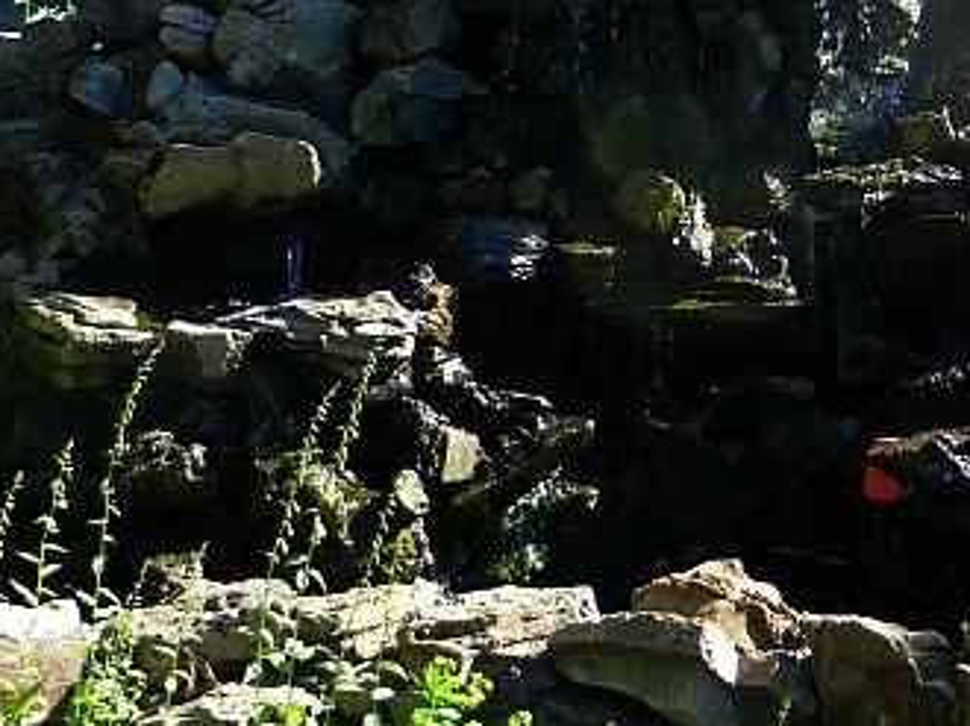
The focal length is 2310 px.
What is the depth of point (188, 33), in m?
5.130
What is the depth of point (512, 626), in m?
3.398
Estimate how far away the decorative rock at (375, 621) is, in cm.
330.0
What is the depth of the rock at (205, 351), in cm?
410.0
